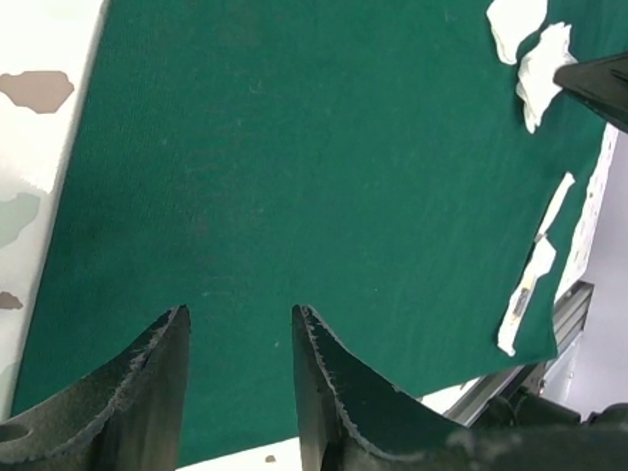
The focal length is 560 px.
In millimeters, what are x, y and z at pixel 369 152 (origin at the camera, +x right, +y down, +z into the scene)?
(26, -40, 270)

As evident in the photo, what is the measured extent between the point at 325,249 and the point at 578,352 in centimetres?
71.4

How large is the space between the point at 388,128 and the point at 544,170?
0.893ft

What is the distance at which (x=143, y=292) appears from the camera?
0.185 m

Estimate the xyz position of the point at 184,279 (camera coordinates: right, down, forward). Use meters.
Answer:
(-0.047, 0.016, 0.198)

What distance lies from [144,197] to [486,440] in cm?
15.6

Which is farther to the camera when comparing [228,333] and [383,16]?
[383,16]

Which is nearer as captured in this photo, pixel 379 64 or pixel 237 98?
pixel 237 98

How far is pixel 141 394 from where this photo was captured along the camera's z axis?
87mm

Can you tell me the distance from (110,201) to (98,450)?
0.374 feet

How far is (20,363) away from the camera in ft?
0.516

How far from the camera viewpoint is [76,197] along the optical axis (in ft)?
0.511

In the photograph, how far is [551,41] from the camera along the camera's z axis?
0.404m

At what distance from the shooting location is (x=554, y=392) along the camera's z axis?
80.0cm

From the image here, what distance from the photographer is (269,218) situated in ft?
0.742

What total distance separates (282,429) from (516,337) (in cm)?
34.5

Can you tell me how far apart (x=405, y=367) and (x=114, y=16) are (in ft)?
0.970

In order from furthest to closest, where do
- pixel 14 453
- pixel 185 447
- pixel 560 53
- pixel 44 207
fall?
pixel 560 53 > pixel 185 447 > pixel 44 207 > pixel 14 453

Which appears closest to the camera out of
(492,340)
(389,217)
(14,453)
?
(14,453)

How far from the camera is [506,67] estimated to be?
0.371 meters

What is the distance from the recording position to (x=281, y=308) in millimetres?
249

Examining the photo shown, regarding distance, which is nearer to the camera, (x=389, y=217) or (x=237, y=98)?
(x=237, y=98)

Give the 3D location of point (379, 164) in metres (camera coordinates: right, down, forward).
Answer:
(0.032, -0.036, 0.280)
